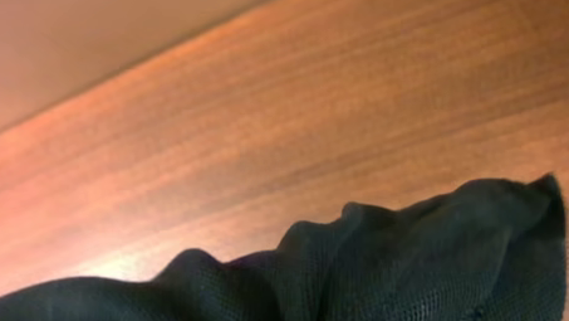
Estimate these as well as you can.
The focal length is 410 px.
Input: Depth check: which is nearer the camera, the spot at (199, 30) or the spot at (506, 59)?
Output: spot at (506, 59)
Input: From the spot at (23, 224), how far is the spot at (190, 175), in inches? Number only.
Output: 9.4
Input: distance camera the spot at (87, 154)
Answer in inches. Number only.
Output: 20.5
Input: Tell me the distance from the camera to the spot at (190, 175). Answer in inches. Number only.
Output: 17.6
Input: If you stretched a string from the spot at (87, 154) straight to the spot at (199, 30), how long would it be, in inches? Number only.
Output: 8.1
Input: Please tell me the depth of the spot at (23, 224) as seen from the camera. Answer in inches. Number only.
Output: 20.5
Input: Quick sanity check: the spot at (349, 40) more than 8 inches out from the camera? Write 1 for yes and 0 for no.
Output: 1
